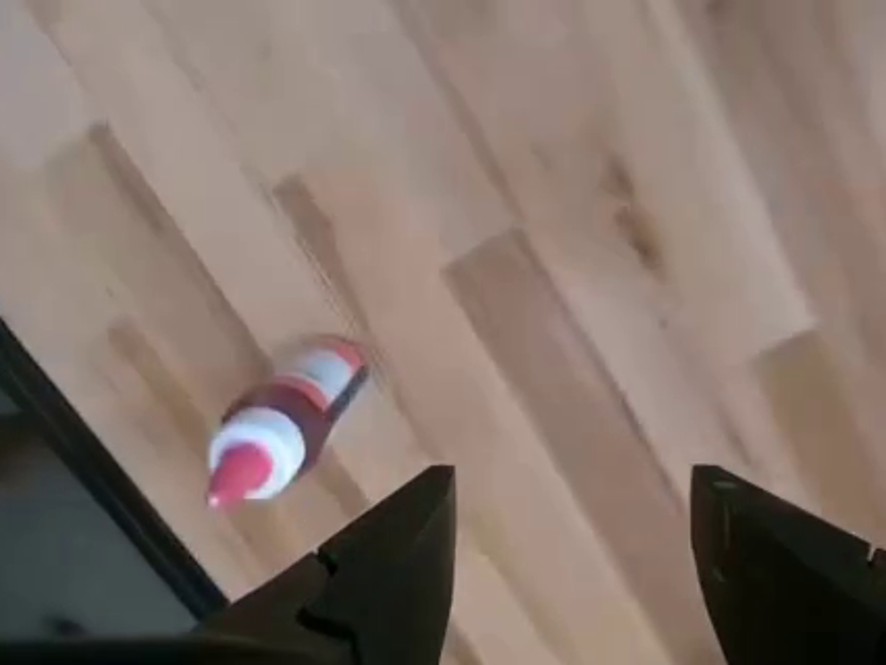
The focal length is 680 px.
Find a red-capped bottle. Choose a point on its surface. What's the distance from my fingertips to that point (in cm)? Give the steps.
Where the fingertips would meet: pixel (579, 491), depth ≈ 10.9 cm
Red-capped bottle: pixel (281, 418), depth ≈ 22.3 cm
Forward = object depth − fingertip depth = 22.3 − 10.9 = 11.4 cm
Right of the fingertips ≈ -8.7 cm
Down from the fingertips ≈ -0.4 cm
Total distance = √(forward² + right² + down²) = √(11.4² + (-8.7)² + (-0.4)²) = 14.3 cm
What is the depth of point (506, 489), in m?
0.32
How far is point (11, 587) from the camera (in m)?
0.35
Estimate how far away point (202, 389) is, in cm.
30.8
